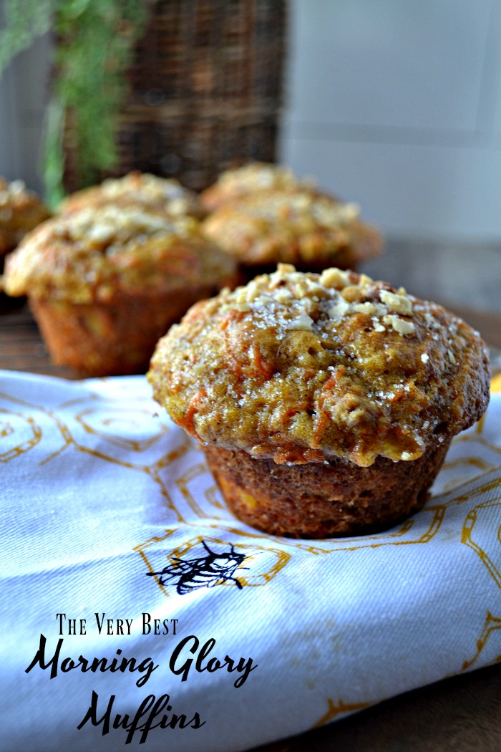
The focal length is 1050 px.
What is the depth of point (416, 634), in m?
0.229
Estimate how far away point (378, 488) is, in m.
0.263
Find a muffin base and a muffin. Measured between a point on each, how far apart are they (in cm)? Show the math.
Muffin base: pixel (322, 493), depth ≈ 26.3 cm
Muffin: pixel (322, 397), depth ≈ 24.8 cm
Difference across the image ≈ 2.4 cm
Depth difference = 26.3 - 24.8 = 1.5 cm
Distance = sqrt(difference across the image^2 + depth difference^2) = sqrt(2.4^2 + 1.5^2) = 2.8 cm
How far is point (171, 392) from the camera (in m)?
0.264
